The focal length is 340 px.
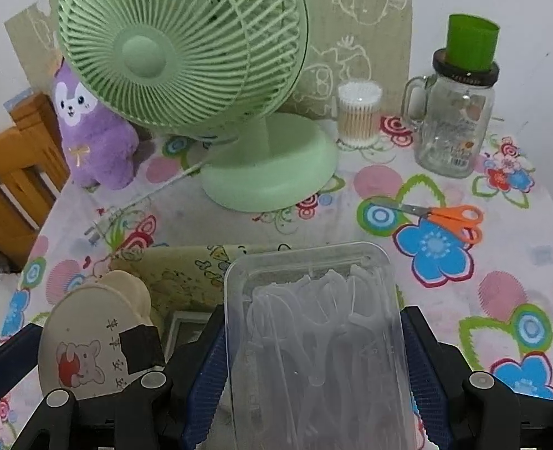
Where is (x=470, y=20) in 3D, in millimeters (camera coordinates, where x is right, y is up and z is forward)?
(182, 201, 248)

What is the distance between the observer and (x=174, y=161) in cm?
47.1

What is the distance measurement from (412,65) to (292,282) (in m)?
0.41

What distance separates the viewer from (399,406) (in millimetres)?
95

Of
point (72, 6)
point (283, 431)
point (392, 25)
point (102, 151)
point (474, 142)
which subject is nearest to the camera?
point (283, 431)

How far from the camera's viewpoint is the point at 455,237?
31.6cm

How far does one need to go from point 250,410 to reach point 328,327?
0.04 meters

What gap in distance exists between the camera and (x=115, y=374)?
0.12 meters

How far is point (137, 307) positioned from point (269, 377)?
0.06m

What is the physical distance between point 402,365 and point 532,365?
0.745 ft

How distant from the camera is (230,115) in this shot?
26.2 centimetres

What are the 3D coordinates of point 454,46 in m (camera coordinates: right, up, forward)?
(0.167, 0.174, 0.264)

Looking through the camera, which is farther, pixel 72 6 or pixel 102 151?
pixel 102 151

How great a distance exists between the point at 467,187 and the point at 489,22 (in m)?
0.20

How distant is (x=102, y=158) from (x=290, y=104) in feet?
0.91

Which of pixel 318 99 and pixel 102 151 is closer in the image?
pixel 102 151

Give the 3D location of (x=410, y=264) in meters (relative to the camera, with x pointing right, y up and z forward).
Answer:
(0.127, -0.038, 0.307)

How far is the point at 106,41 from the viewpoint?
19.8 cm

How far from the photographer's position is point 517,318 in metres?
0.25

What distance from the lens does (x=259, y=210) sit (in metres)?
0.38

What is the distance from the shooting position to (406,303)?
28.2 cm

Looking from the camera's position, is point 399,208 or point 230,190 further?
point 230,190

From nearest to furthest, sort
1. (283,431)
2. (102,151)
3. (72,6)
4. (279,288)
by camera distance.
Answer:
(283,431) → (279,288) → (72,6) → (102,151)
